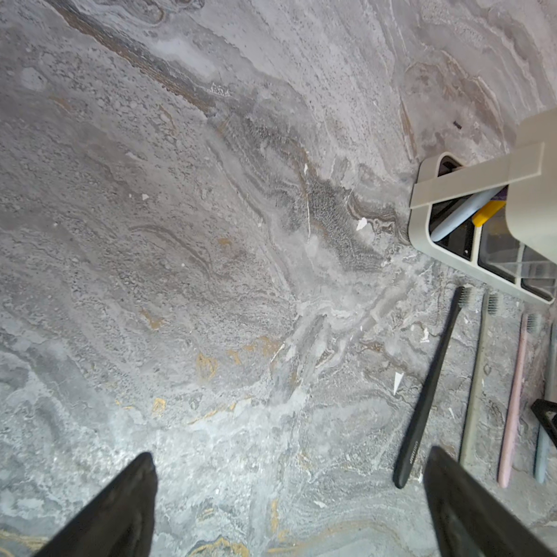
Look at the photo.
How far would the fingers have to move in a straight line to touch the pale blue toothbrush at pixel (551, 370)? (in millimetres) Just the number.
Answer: 438
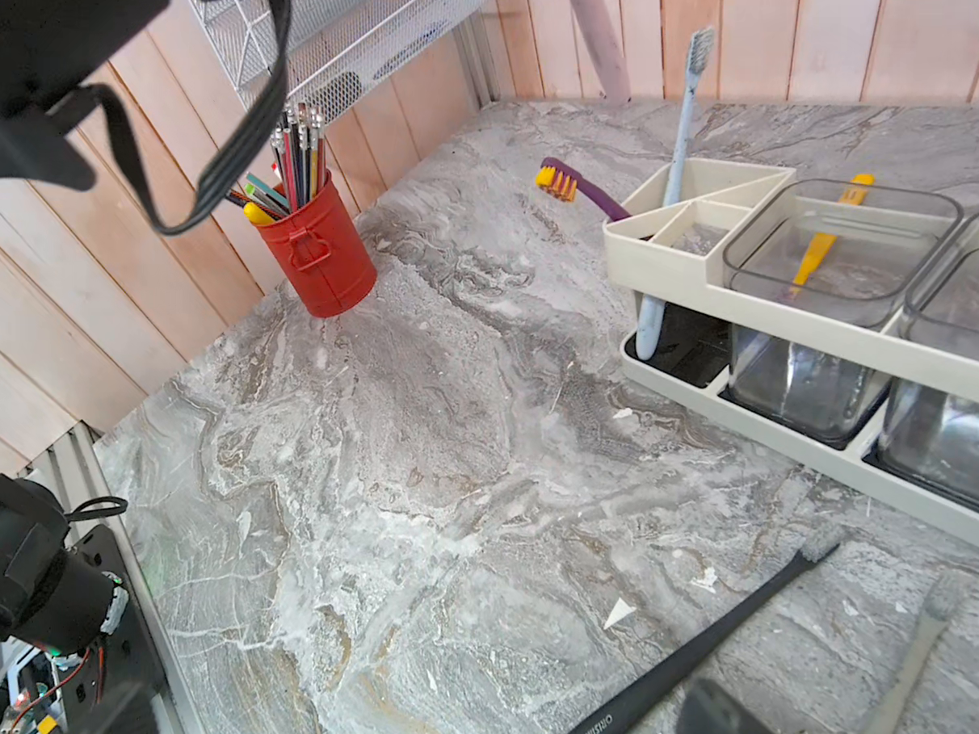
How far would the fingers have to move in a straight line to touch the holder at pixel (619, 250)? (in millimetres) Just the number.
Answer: 290
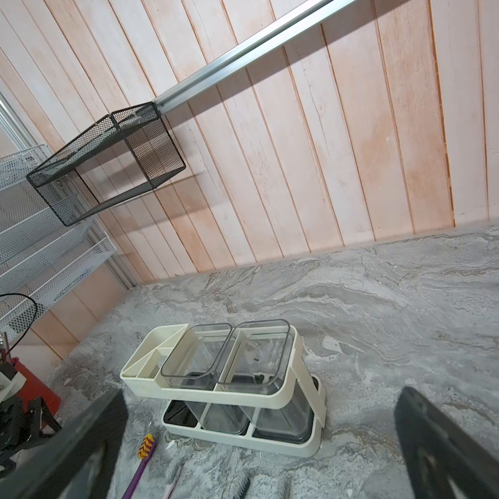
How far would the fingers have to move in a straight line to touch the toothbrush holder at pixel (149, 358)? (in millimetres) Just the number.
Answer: 325
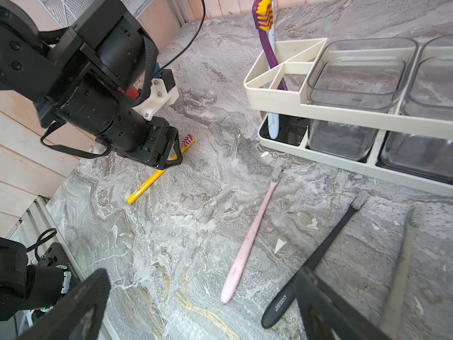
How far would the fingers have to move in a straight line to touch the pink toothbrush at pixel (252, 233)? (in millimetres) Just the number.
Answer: 185
